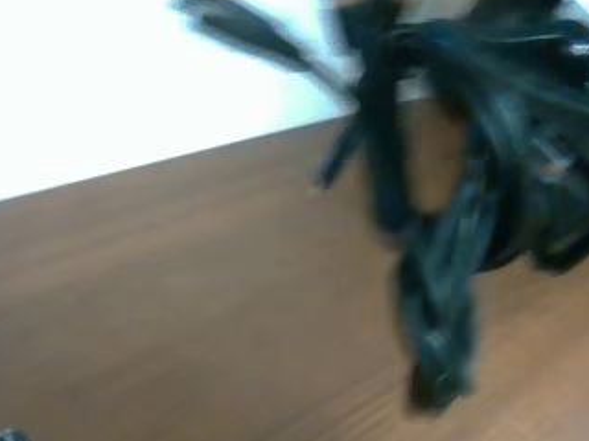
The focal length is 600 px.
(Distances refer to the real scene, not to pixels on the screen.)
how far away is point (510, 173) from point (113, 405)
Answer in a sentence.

distance from point (113, 405) to point (510, 173) is roughly 35.4 cm

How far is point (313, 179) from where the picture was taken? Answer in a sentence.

Measured from the camera, point (313, 179) is 76.6 cm away.

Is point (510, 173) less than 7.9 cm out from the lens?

no

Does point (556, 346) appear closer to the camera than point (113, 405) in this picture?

no

